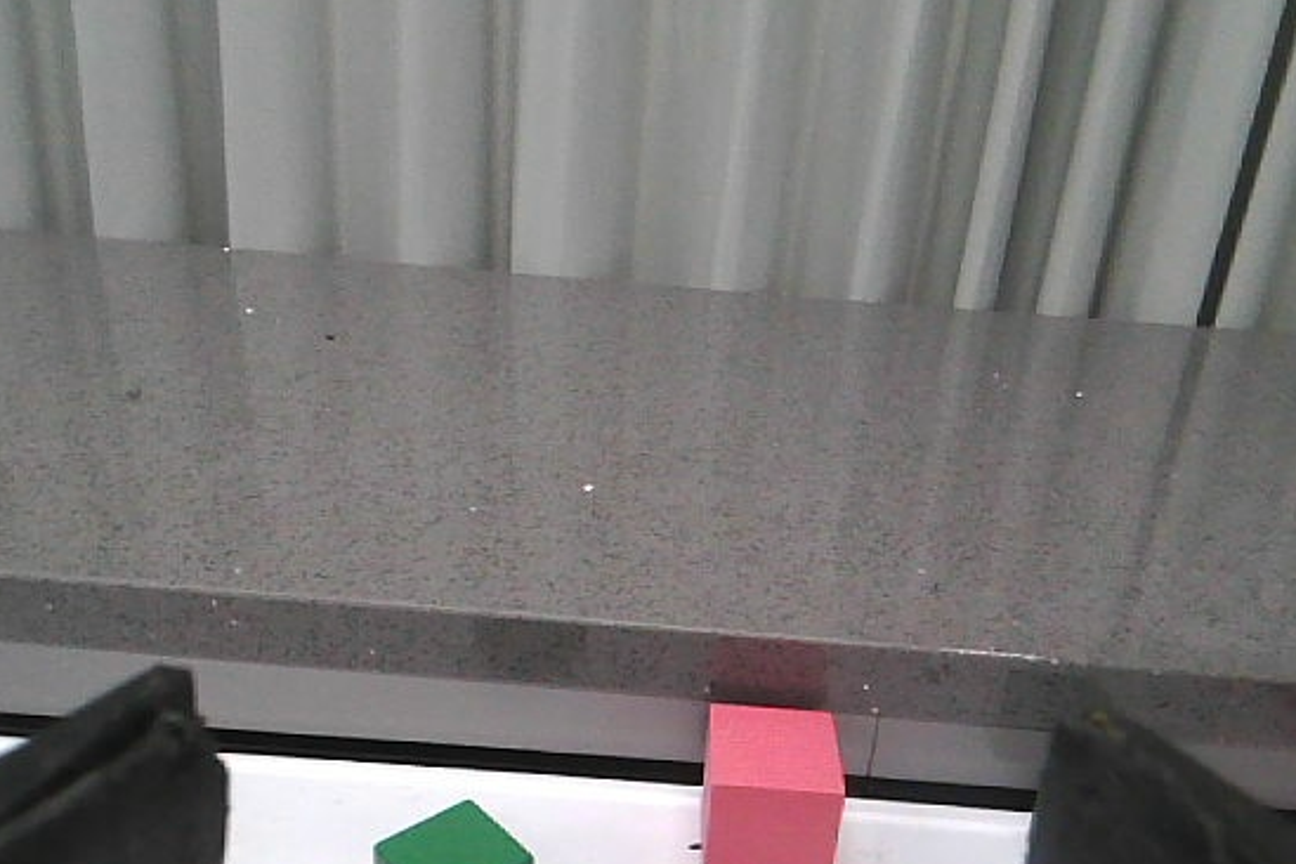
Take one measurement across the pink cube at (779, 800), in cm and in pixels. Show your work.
Actual size ≈ 6.1 cm
Endpoints: (703, 794), (842, 805)
Size in the image = √((842 − 703)² + (805 − 794)²) = 139 px
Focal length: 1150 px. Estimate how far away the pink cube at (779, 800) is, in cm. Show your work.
Depth = focal length × actual size / size in the image = 1150 × 6.1 / 139 = 50.5 cm
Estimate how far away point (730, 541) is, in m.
0.644
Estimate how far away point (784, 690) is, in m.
0.570
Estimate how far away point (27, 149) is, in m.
1.126
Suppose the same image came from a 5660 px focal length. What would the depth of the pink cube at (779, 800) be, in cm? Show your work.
Depth = focal length × actual size / size in the image = 5660 × 6.1 / 139 = 248.4 cm
